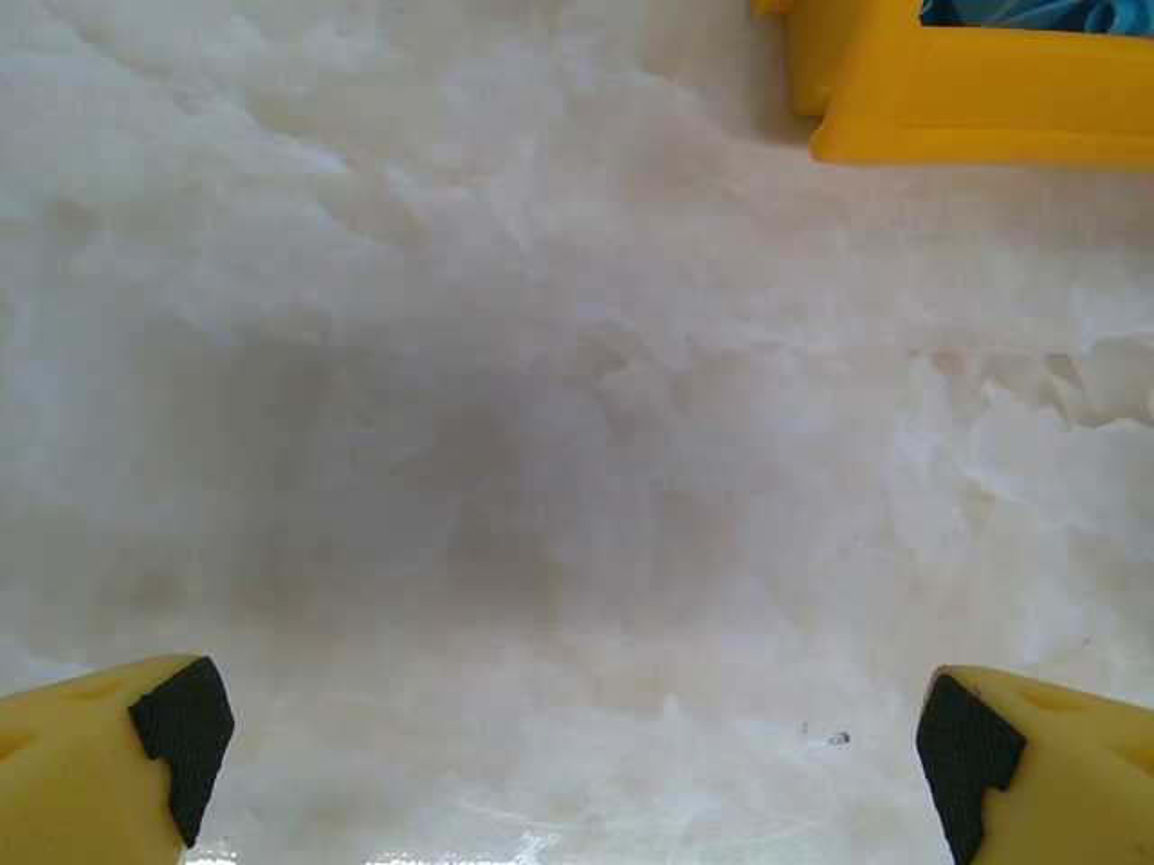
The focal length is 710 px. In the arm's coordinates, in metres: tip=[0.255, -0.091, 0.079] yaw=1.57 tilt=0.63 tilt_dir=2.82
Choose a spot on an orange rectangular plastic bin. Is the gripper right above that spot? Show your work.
Orange rectangular plastic bin: at (904, 91)
Going straight down, the gripper lands at: (500, 631)
Error right in the picture: about 0.079 m
Error up in the picture: about 0.117 m
Picture right, in the arm's axes = (cos(yaw), sin(yaw)) = (cos(1.57), sin(1.57)) = (0.001, 1.000)
Picture up, in the arm's axes = (-sin(yaw), cos(yaw)) = (-1.000, 0.001)
Move = error right * picture right + error up * picture up = 0.079 * (0.001, 1.000) + 0.117 * (-1.000, 0.001) = (-0.117, 0.079) m
Goal = tip + move = (0.255, -0.091) + (-0.117, 0.079) = (0.138, -0.012) m
Length of the move = sqrt((-0.117)^2 + 0.079^2) = 0.141 m
Lined up (within 0.02 m)? 0.141 >= 0.02, so no
